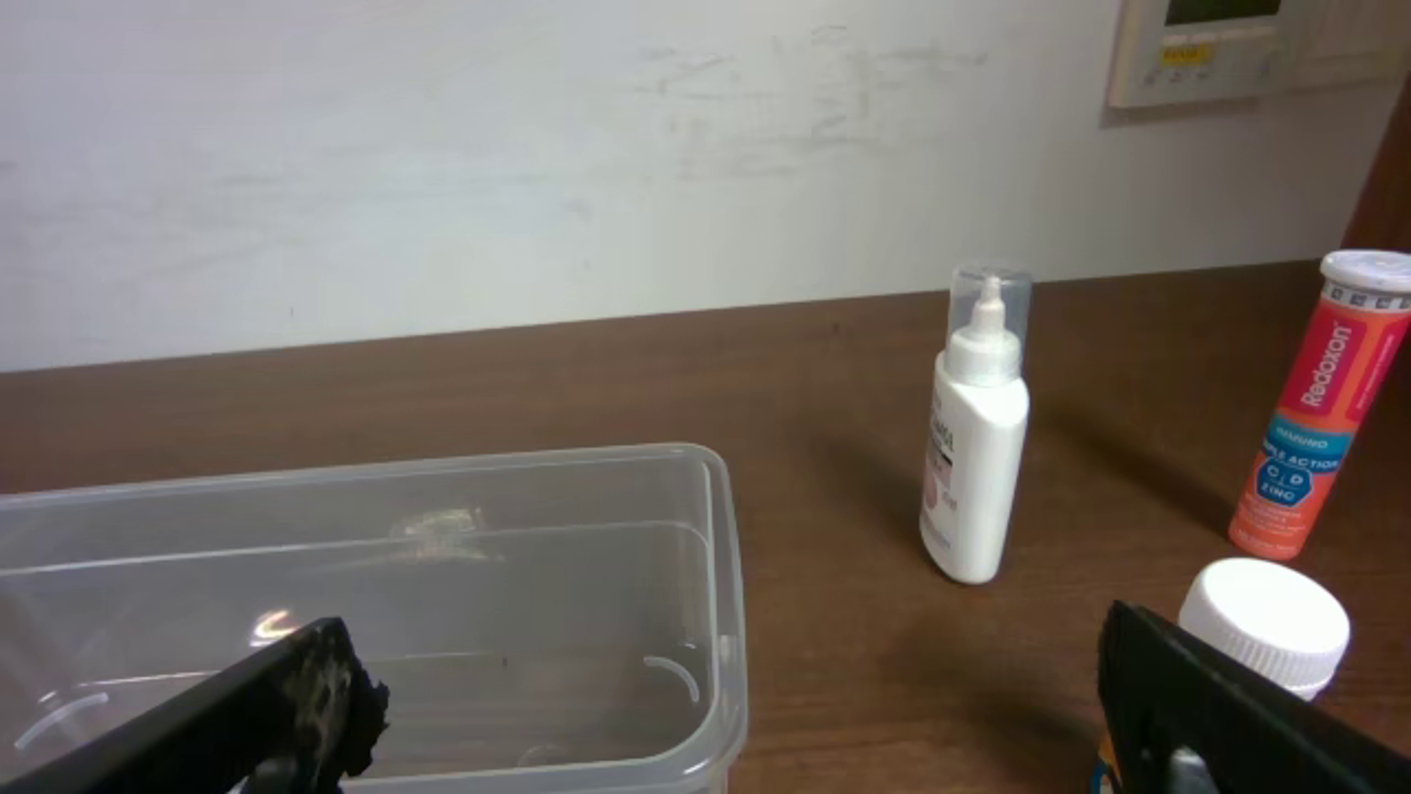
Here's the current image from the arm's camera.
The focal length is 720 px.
First claim: the white cap at pixel x=1257, y=607 is closer to the camera than the white pump bottle at pixel x=982, y=393. Second claim: the white pump bottle at pixel x=982, y=393 is closer to the camera than the white cap at pixel x=1257, y=607. Which should be accepted, the first claim or the second claim?
the first claim
Imagine walking toward the camera from a point far beyond both objects along its line of sight. Which would you reach first, the white cap at pixel x=1257, y=607 or the white pump bottle at pixel x=982, y=393?
the white pump bottle
Is it wrong to say that the white cap at pixel x=1257, y=607 sits right of the white pump bottle at pixel x=982, y=393 from the camera's point of view?
no
Would a right-to-left scan of this photo reach the white pump bottle at pixel x=982, y=393 before the white cap at pixel x=1257, y=607?
no
Sliding the camera sideways to centre the container at pixel x=1359, y=320, which way should it move, left or right?
right
Using screen coordinates where y increases downward, is the dy needed to move a cursor from the white pump bottle at pixel x=982, y=393 to the white cap at pixel x=1257, y=607 negative or positive?
positive
